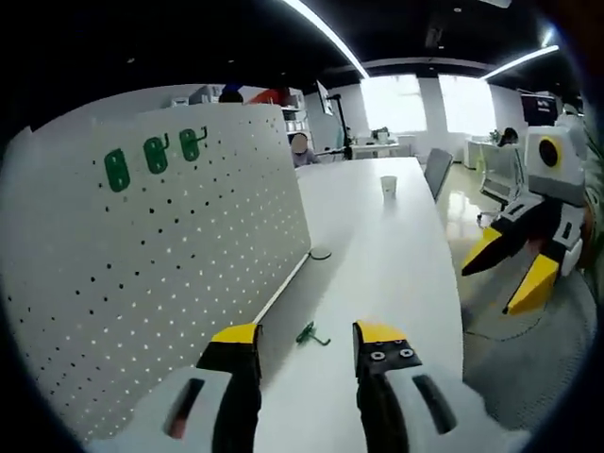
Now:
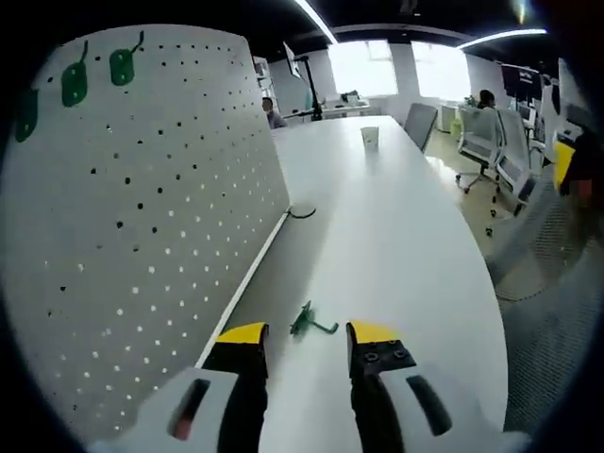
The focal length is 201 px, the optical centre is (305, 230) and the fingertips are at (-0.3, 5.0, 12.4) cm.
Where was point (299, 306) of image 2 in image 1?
[304, 325]
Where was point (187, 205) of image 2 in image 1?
[218, 241]
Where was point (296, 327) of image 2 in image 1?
[300, 339]
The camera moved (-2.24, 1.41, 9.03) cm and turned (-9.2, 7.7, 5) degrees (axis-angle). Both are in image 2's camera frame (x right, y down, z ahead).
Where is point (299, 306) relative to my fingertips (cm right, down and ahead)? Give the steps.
Same point in image 1: (304, 325)
Lens distortion: too large to triangulate
Estimated depth ~ 23.0 cm
Right of the camera ~ -0.7 cm
Down from the camera ~ 9.1 cm
Offset = (right, down, depth) - fingertips = (-0.7, 9.1, 23.0) - (-0.3, 5.0, 12.4) = (-0.4, 4.1, 10.6) cm
Between the fingers? no
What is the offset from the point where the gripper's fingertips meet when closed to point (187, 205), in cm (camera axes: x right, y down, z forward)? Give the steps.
Same point in image 1: (218, 241)
Lens distortion: too large to triangulate
Estimated depth ~ 17.8 cm
Right of the camera ~ -12.0 cm
Down from the camera ~ -2.6 cm
Offset = (right, down, depth) - fingertips = (-12.0, -2.6, 17.8) - (-0.3, 5.0, 12.4) = (-11.7, -7.6, 5.4) cm
Between the fingers? no
